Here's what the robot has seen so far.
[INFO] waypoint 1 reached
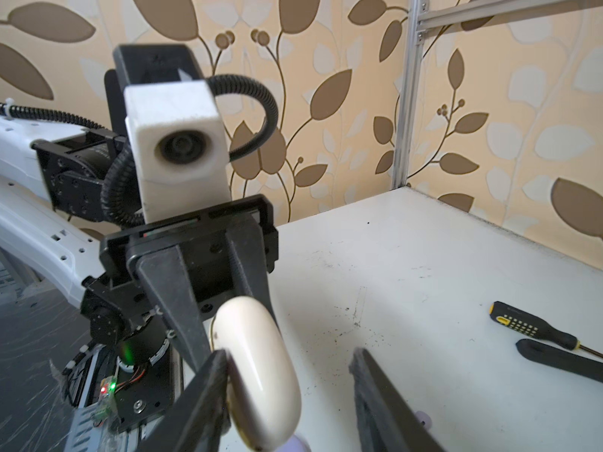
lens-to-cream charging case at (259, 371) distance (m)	0.093
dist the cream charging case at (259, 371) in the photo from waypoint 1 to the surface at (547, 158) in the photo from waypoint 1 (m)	0.689
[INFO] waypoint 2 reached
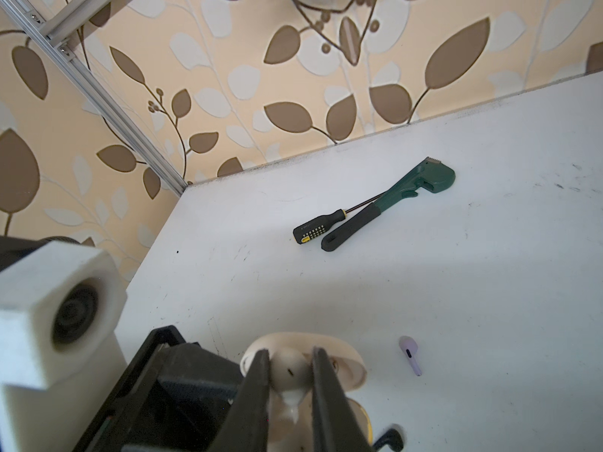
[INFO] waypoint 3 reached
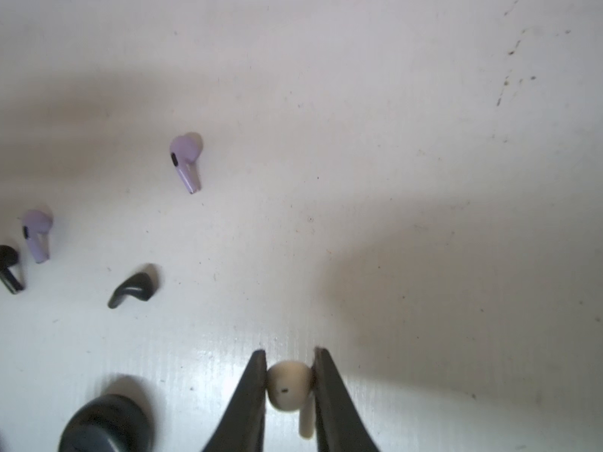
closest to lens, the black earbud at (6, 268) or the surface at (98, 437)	surface at (98, 437)
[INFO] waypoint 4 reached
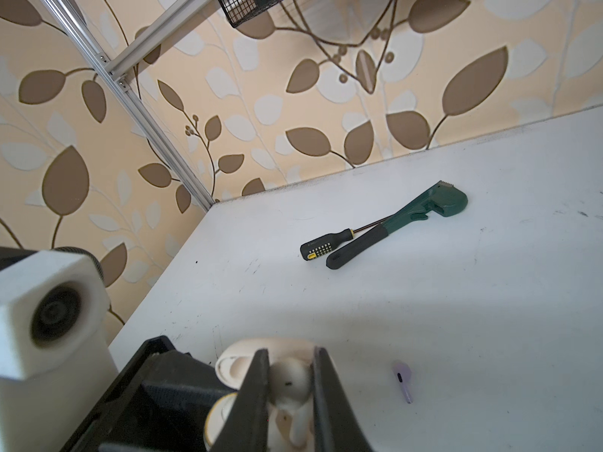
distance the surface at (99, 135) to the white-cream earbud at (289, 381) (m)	0.776
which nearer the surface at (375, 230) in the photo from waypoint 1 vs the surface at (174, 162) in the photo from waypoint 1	surface at (174, 162) in the photo from waypoint 1
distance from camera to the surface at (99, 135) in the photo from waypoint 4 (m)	0.612
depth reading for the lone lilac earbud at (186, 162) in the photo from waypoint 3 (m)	0.148
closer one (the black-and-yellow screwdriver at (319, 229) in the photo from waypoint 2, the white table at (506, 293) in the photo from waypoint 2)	white table
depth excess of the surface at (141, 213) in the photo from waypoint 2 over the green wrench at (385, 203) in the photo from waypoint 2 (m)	0.284
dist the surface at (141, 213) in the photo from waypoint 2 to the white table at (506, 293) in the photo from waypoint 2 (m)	0.789
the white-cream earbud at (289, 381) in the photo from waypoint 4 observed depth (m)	0.085
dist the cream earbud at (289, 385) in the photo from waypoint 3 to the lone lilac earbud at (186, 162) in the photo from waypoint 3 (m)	0.124
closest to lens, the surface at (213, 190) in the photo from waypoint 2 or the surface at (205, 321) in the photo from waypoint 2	surface at (205, 321) in the photo from waypoint 2
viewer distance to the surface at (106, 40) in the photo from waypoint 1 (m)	0.438
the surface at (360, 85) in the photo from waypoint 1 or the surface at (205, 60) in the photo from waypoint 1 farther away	surface at (360, 85) in the photo from waypoint 1
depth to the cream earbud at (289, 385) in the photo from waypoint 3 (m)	0.084
